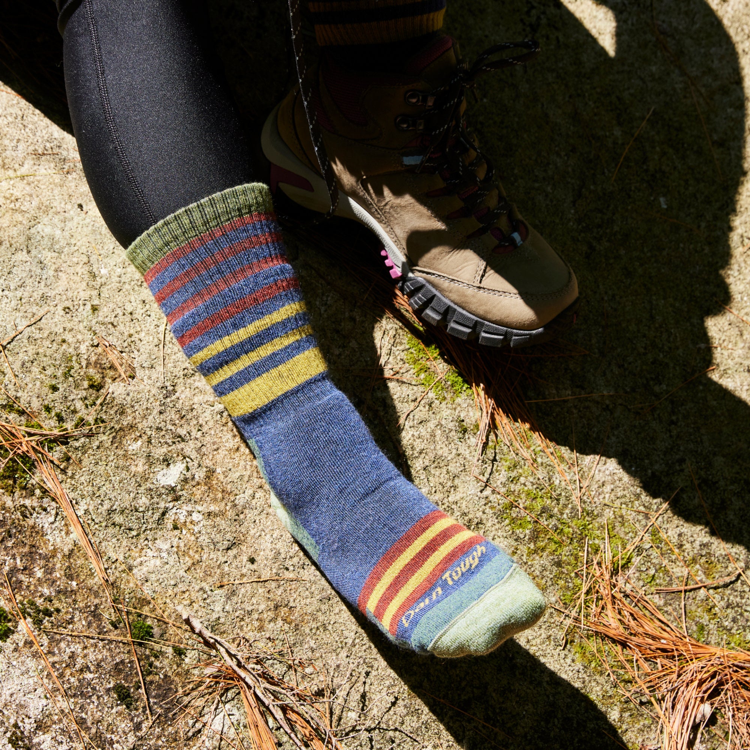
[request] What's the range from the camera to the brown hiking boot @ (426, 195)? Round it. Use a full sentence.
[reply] Relative to the camera, the brown hiking boot @ (426, 195) sits at a depth of 56 cm.
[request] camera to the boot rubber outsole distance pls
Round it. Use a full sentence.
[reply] Looking through the camera, the boot rubber outsole is about 59 cm away.
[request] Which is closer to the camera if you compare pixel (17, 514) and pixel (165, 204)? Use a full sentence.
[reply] From the camera's viewpoint, the closer of pixel (17, 514) and pixel (165, 204) is pixel (165, 204).
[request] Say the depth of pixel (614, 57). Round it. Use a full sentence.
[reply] The distance between the lens and pixel (614, 57) is 68 cm.
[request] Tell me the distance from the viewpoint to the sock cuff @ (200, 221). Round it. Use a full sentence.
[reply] The image puts the sock cuff @ (200, 221) at a depth of 46 cm.
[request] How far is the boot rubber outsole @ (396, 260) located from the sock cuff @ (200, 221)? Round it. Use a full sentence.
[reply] Going straight from the boot rubber outsole @ (396, 260) to the sock cuff @ (200, 221) covers 18 cm.
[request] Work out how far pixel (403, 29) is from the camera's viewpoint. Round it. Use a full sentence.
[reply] Pixel (403, 29) has a depth from the camera of 50 cm.
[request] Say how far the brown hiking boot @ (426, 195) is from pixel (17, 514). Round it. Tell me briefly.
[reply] Straight-line distance, the brown hiking boot @ (426, 195) to pixel (17, 514): 37 cm.
